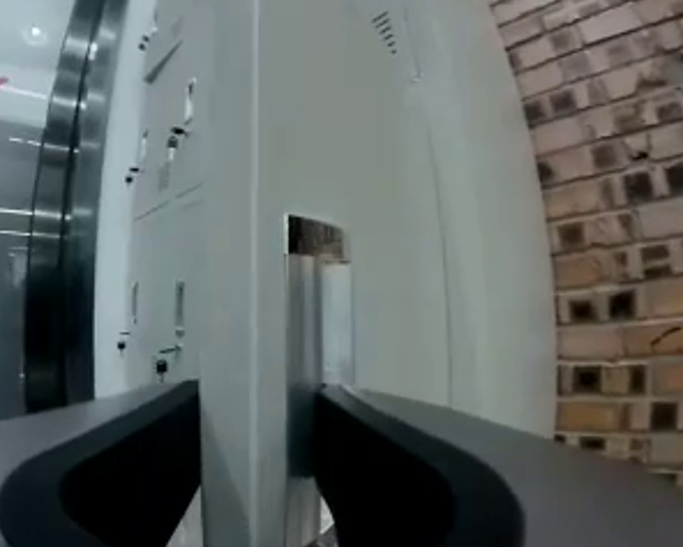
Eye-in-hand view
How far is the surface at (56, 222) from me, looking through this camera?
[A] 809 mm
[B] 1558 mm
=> A
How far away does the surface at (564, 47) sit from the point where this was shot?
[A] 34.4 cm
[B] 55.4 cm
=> B
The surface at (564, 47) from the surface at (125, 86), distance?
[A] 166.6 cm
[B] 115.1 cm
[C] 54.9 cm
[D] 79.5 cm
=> B
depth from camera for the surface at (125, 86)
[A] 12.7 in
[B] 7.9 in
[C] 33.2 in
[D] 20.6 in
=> C
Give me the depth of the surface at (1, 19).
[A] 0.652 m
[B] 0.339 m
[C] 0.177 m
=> A
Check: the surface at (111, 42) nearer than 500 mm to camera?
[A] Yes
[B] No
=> B
